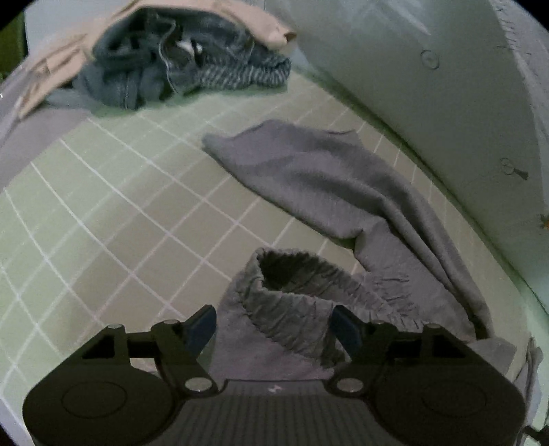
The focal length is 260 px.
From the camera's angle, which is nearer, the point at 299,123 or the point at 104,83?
the point at 104,83

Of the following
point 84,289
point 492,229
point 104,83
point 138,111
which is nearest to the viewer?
point 84,289

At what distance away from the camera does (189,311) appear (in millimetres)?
186

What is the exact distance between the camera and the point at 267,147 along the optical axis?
28.0 cm

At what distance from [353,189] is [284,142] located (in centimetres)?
10.1

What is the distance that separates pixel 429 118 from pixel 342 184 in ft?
0.712

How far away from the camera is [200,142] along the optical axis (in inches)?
10.26

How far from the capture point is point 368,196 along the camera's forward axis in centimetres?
26.7

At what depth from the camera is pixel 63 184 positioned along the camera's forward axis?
7.44 inches

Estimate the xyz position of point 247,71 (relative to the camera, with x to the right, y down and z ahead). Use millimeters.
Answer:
(-42, -249, 299)

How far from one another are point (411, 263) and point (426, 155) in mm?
234

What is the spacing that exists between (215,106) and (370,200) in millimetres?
231

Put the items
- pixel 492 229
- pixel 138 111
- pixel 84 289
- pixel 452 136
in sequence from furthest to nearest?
pixel 492 229 > pixel 452 136 > pixel 138 111 > pixel 84 289

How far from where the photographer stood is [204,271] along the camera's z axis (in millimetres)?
203

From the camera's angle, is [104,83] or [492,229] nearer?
[104,83]

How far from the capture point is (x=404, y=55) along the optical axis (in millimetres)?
256

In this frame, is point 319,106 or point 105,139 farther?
point 319,106

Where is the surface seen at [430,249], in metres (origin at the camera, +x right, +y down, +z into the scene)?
(0.184, 0.004, 0.264)

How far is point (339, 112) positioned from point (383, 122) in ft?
0.351

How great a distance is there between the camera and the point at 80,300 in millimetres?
158

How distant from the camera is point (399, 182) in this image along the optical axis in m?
0.274

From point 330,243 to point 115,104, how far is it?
30.8 cm

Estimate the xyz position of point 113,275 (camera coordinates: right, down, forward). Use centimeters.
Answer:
(-13.4, 2.4, 17.7)
